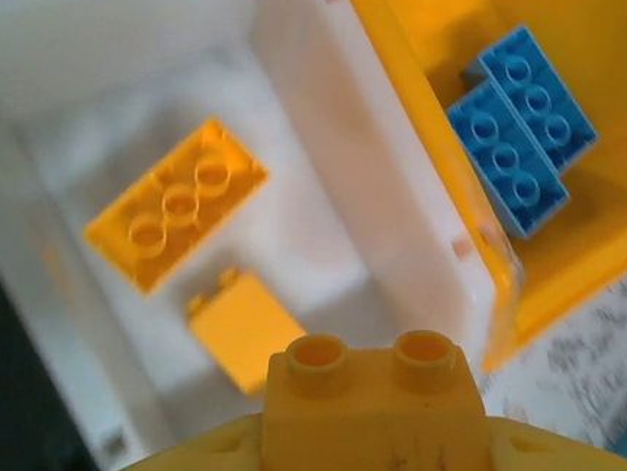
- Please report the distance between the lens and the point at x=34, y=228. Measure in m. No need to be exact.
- It's about 0.15m away.
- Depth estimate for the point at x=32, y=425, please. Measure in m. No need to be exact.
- I'd estimate 0.14m.
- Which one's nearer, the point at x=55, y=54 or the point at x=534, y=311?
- The point at x=55, y=54 sits closer.
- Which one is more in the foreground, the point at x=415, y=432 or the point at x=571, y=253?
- Going with the point at x=415, y=432.
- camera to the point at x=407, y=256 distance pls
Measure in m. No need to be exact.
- Roughly 0.20m from the viewpoint.
